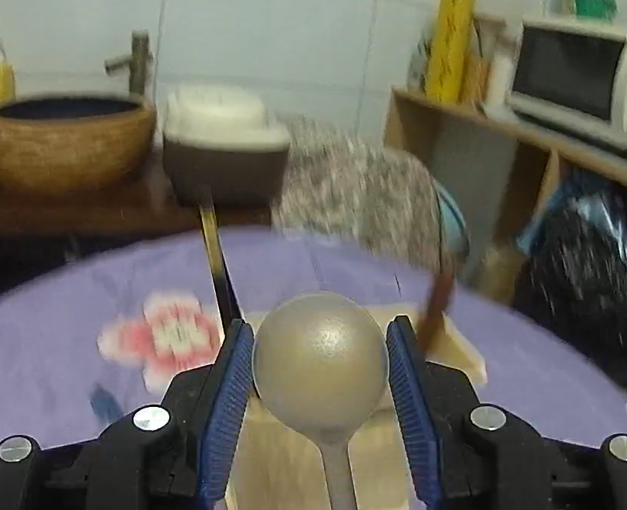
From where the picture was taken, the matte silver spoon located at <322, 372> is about 5 inches away.
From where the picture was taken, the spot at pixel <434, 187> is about 39 inches away.
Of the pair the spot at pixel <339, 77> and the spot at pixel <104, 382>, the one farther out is the spot at pixel <339, 77>.
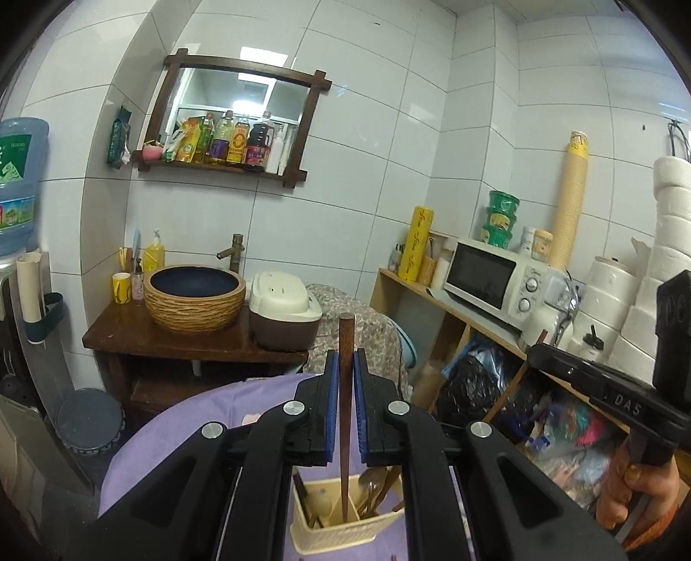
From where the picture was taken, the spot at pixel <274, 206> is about 42 inches away.
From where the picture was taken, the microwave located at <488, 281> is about 35 inches away.
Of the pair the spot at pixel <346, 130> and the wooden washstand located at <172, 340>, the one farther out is the spot at pixel <346, 130>.
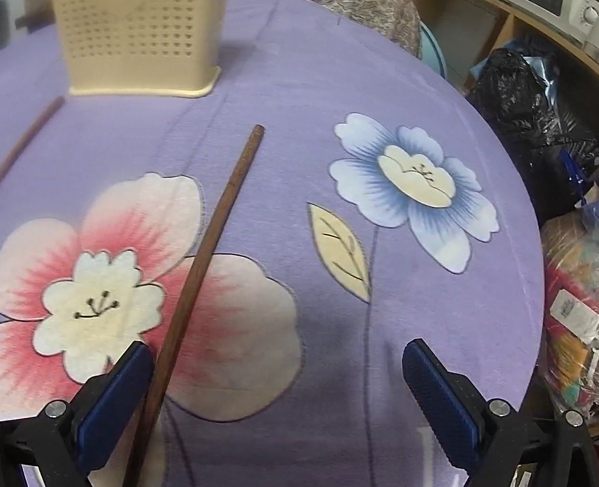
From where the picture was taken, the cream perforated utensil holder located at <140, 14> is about 6 inches away.
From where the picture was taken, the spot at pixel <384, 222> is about 7 inches away.
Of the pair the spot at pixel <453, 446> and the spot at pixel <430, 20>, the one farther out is the spot at pixel <430, 20>.
